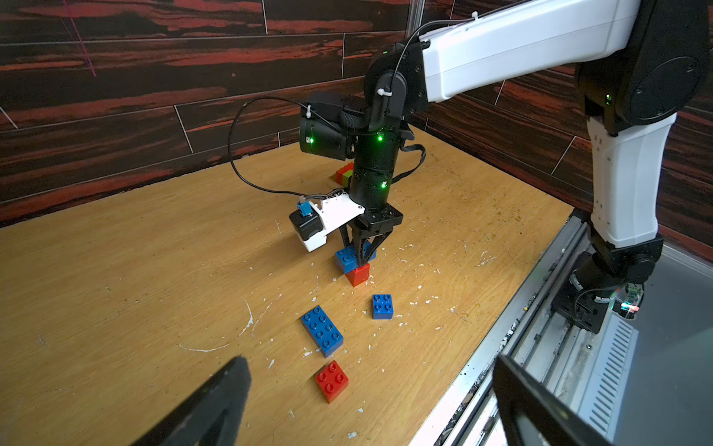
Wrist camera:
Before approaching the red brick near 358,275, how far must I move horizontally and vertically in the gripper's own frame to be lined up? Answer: left 12 mm, down 177 mm
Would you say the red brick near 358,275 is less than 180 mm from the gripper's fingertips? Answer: no
